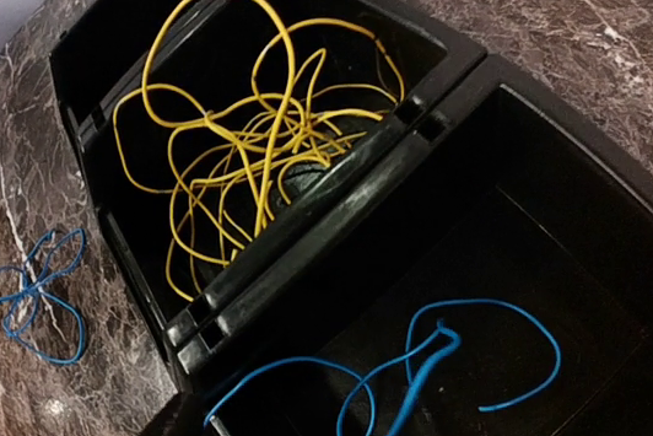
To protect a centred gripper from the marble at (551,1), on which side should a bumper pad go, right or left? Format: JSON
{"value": "right"}
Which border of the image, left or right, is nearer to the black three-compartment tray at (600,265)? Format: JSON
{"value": "right"}
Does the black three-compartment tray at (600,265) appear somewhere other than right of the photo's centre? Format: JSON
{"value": "no"}
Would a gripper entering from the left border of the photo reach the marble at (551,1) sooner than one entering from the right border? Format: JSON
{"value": "no"}
